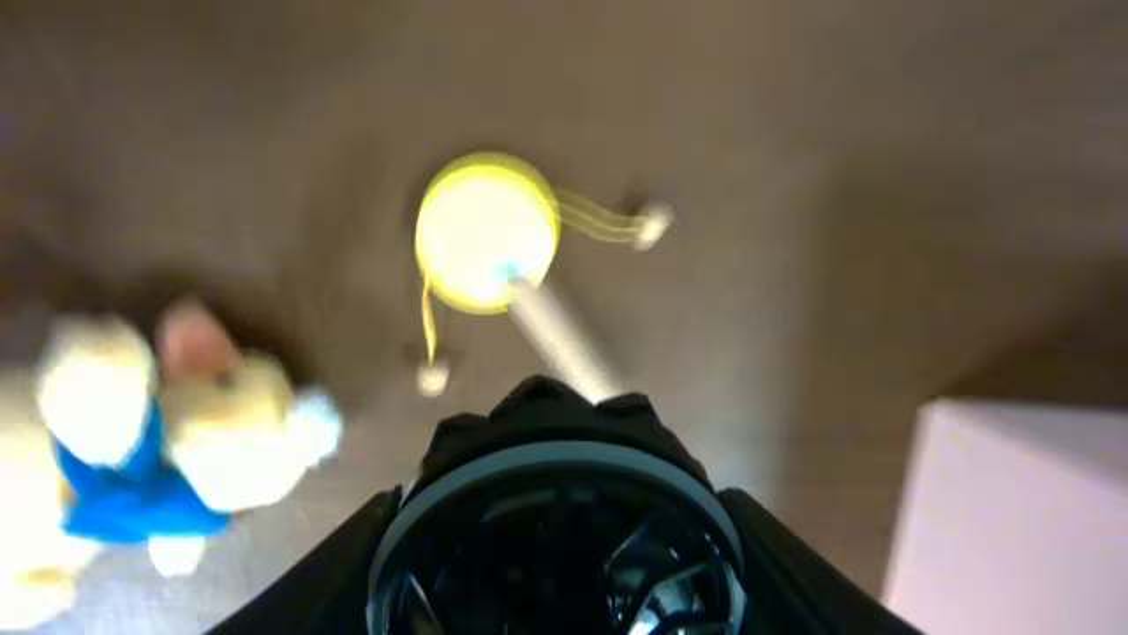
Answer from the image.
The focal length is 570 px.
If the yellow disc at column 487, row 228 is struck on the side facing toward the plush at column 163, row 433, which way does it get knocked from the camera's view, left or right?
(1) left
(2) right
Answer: (2) right
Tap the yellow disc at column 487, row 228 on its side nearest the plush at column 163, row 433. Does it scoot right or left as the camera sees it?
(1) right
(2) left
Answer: (1) right
